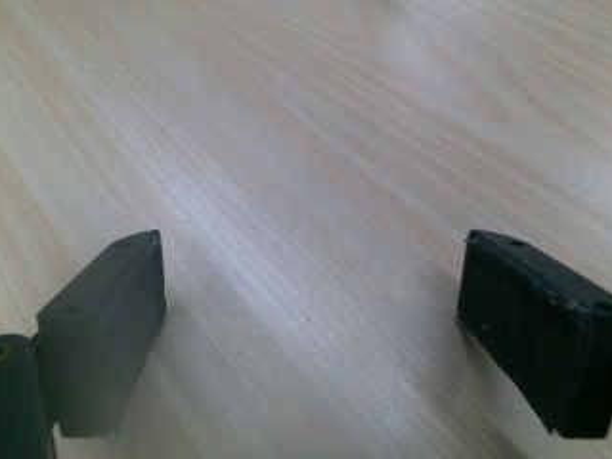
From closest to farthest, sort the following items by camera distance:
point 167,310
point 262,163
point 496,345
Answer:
point 496,345
point 167,310
point 262,163

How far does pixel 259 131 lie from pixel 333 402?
85mm

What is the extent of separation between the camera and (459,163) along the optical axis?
133 mm

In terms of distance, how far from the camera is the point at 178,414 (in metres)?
0.092

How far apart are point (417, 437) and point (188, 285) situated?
0.065m

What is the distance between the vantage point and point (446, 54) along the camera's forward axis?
6.22 inches

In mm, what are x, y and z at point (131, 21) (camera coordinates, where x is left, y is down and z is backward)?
(70, -83, -161)

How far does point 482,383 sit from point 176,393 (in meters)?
0.071

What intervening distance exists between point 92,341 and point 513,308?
0.071 metres

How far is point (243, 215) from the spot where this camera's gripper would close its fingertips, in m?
0.022

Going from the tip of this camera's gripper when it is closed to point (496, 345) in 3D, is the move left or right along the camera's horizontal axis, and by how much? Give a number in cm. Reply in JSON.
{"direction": "right", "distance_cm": 3.6}

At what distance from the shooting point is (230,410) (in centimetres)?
9.3

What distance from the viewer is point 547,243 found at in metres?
0.121

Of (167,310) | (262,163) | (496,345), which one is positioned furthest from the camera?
(262,163)

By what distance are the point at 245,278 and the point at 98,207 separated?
1.94 inches

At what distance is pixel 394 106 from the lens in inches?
5.66

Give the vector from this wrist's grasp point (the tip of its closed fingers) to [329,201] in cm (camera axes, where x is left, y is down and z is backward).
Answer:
(-0.7, -1.5, -1.0)

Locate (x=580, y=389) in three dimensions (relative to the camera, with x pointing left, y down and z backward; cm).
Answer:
(-4.1, 2.4, -6.6)

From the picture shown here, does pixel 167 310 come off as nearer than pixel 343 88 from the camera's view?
Yes

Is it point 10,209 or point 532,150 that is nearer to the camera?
point 10,209

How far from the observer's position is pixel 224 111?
13.8cm

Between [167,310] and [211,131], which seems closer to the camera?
[167,310]

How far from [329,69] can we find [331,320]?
9.3 cm

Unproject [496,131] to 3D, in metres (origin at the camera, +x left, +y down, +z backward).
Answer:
(-0.062, -0.032, -0.141)

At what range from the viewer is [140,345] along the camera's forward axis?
0.246 ft

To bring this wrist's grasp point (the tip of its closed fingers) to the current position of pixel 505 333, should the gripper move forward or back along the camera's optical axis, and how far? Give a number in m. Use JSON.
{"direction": "back", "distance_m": 0.033}

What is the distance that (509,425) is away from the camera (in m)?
0.096
